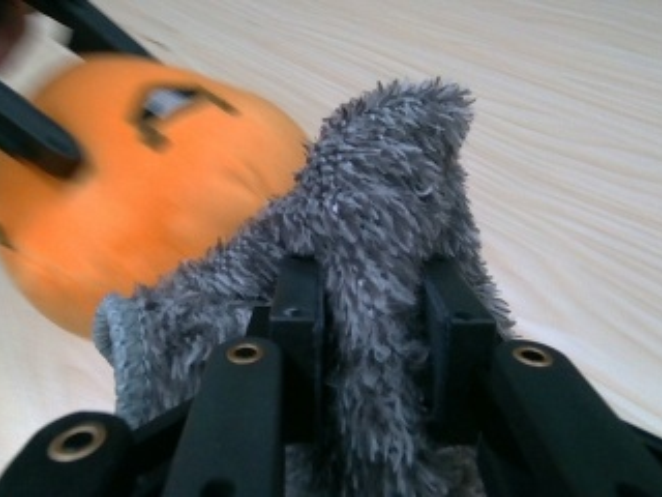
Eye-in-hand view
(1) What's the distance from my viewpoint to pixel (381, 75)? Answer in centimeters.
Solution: about 33.8 centimeters
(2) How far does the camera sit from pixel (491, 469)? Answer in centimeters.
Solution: about 6.7 centimeters
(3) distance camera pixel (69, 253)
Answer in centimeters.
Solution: about 14.1 centimeters
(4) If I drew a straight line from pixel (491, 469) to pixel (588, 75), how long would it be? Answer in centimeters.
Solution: about 33.3 centimeters
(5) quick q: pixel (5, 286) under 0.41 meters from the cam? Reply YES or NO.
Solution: YES
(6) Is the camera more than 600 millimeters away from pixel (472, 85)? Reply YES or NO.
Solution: NO
